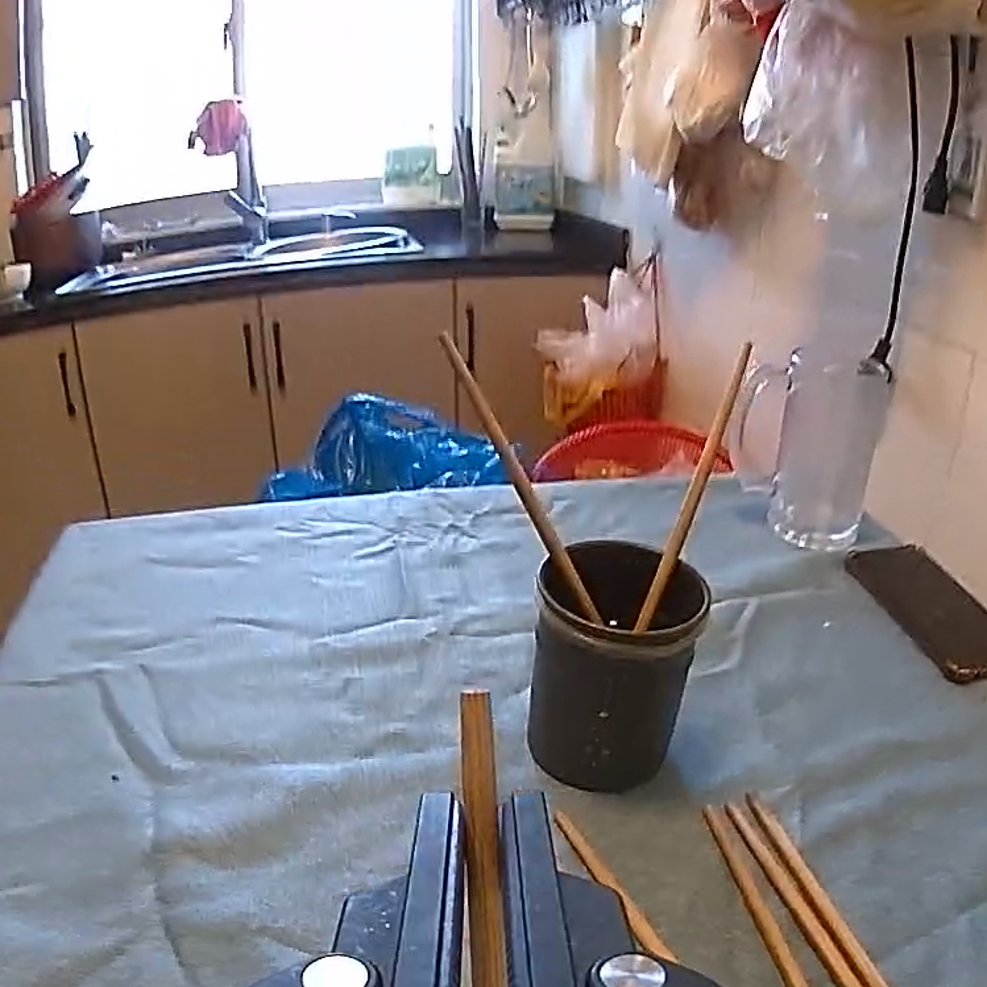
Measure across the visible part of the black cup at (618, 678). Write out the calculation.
Real size ≈ 12.4 cm
Endpoints: (611, 791), (627, 543)
Size in pixels = √((627 - 611)² + (791 - 543)²) = 249 px
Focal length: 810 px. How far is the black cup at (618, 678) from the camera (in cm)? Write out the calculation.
Depth = focal length × real size / size in pixels = 810 × 12.4 / 249 = 40.3 cm
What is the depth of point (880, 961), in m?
0.301
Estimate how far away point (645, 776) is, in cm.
40.1
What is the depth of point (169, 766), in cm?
40.3
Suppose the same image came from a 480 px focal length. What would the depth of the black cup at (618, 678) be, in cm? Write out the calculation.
Depth = focal length × real size / size in pixels = 480 × 12.4 / 249 = 23.9 cm
